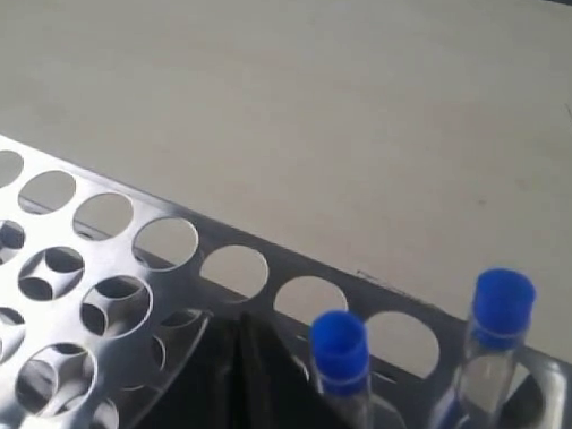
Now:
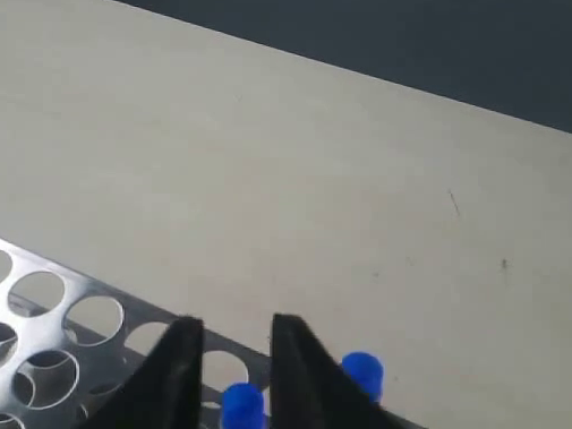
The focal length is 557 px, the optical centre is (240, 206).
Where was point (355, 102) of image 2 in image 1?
[444, 13]
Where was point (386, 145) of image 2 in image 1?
[484, 58]
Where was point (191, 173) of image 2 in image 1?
[262, 99]
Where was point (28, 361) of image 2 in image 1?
[98, 289]
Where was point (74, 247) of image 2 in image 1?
[141, 179]
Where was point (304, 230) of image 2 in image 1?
[390, 155]
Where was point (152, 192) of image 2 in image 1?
[220, 121]
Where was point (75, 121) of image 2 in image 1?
[136, 50]
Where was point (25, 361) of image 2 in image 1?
[93, 288]
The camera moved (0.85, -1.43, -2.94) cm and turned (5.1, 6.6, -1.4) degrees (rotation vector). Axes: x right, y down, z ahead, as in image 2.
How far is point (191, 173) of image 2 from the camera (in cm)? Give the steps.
Same point in image 1: (262, 99)
Lens distortion: small
Without the rotation = (262, 99) rotated by (-5.1, -6.6, 1.4) degrees = (200, 149)
Parallax in y = 149 - 173 = -24 px
Pixels from centre = 149 - 206 = -57 px
Depth = (focal length × move down - pixels from centre × move ahead) / parallax = (557 × (-1.43) - (-57) × (-2.94)) / (-24) = (-796.51 - 167.58) / (-24) = -964.09 / (-24) = 40.2 cm
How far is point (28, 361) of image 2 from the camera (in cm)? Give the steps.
Same point in image 1: (98, 289)
Lens distortion: small
Without the rotation = (98, 289) rotated by (-5.1, -6.6, 1.4) degrees = (21, 340)
Parallax in y = 340 - 361 = -21 px
Pixels from centre = 340 - 206 = 134 px
Depth = (focal length × move down - pixels from centre × move ahead) / parallax = (557 × (-1.43) - 134 × (-2.94)) / (-21) = (-796.51 - (-393.96)) / (-21) = -402.55 / (-21) = 19.2 cm
